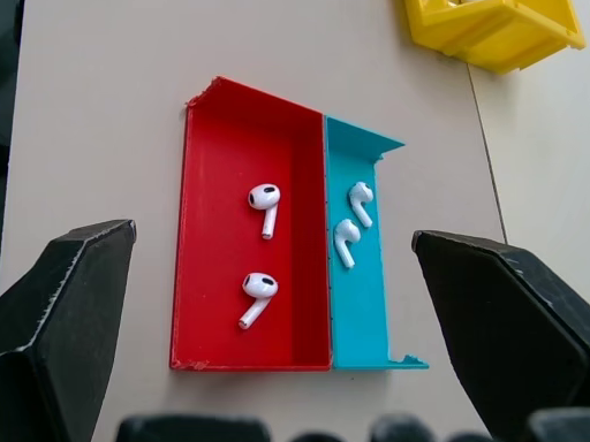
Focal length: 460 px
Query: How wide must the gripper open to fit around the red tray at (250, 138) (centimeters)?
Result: About 8.0 centimeters.
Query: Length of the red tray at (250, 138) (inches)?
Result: About 5.9 inches.
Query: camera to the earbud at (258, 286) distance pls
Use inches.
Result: About 9.3 inches.
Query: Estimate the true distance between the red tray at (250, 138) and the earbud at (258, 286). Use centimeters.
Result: About 9.3 centimeters.
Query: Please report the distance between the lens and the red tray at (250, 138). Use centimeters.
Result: About 27.8 centimeters.
